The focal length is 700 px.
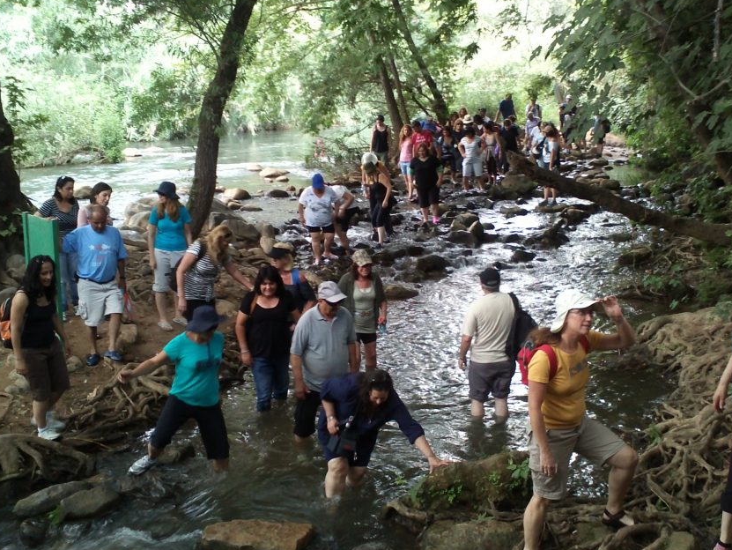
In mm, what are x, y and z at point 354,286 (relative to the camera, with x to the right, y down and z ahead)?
(-125, 129, 7693)

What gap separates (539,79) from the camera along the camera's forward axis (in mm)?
11277

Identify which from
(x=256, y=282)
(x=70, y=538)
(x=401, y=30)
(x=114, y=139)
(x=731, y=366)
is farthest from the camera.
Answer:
(x=114, y=139)

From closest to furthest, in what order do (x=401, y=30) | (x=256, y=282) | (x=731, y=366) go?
(x=731, y=366), (x=256, y=282), (x=401, y=30)

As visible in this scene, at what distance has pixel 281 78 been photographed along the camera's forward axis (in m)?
23.1

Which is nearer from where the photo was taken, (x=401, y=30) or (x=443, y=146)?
(x=401, y=30)

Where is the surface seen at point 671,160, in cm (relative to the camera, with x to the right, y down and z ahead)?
(595, -222, 1366)

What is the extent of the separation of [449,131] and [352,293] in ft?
45.7

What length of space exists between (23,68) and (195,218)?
25.0 meters

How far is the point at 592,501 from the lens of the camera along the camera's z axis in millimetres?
5388

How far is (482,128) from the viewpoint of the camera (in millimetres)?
20220

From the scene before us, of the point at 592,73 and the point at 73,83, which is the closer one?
the point at 592,73

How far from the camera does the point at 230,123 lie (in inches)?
1677

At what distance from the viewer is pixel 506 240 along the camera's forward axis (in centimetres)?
1450

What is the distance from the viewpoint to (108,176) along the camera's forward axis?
26047mm

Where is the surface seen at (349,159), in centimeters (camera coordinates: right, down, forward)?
(-58, -403, 2446)

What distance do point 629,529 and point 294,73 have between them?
20.9 meters

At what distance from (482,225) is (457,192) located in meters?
5.31

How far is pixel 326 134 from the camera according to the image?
33022mm

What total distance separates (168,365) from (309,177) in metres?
17.7

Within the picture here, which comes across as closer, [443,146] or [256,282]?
[256,282]

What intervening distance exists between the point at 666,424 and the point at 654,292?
4.59 m

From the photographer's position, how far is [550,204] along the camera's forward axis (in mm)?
17608
